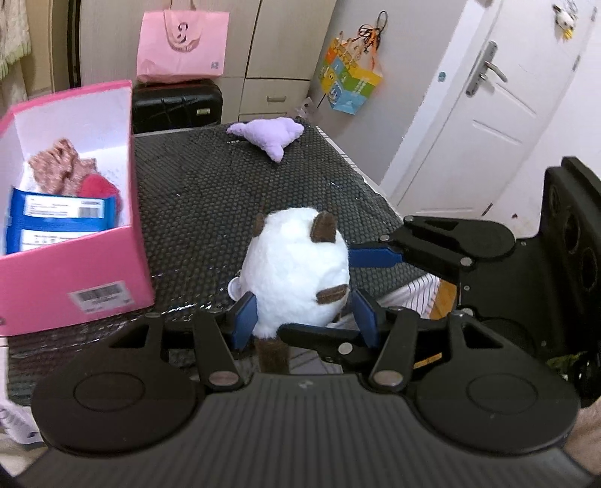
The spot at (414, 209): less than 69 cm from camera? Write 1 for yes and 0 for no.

0

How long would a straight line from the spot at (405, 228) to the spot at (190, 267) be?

roughly 20.7 cm

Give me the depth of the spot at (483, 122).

roughly 87.0 cm

